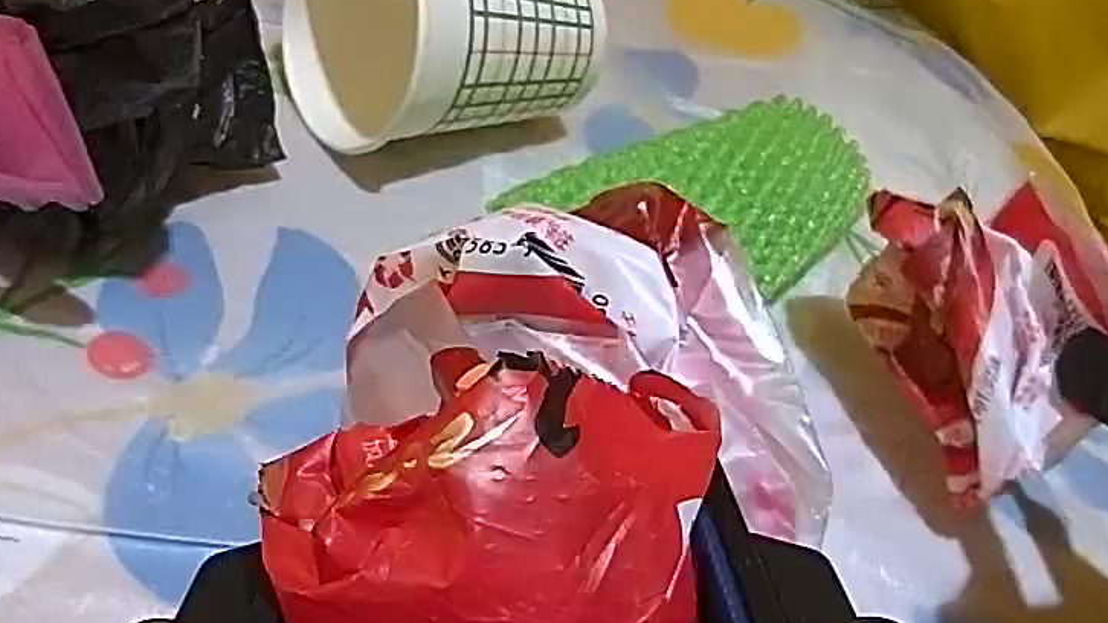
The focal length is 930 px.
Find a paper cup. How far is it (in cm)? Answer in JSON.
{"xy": [412, 28], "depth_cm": 22.4}
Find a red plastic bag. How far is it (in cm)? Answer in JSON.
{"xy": [489, 558], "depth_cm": 8.6}
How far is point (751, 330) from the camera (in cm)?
13.5
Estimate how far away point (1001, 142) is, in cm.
39.0
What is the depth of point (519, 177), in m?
0.28
